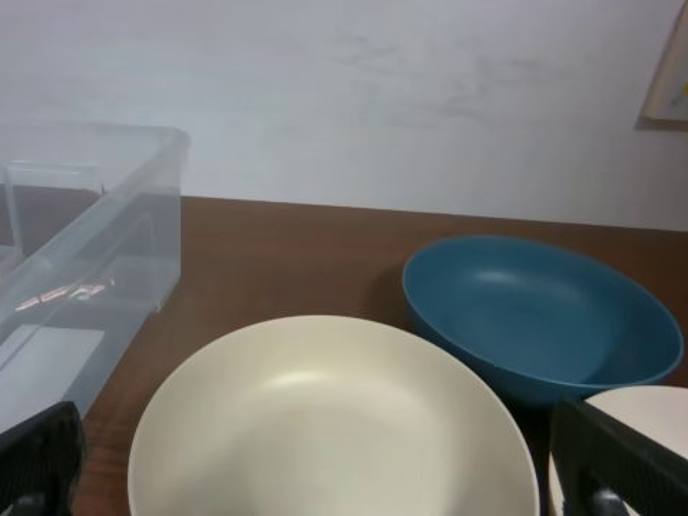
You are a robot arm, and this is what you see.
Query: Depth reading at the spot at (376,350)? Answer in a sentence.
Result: In camera coordinates, the spot at (376,350) has a depth of 321 millimeters.
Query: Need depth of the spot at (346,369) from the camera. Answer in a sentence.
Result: The spot at (346,369) is at a depth of 325 millimeters.
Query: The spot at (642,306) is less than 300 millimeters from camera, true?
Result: No
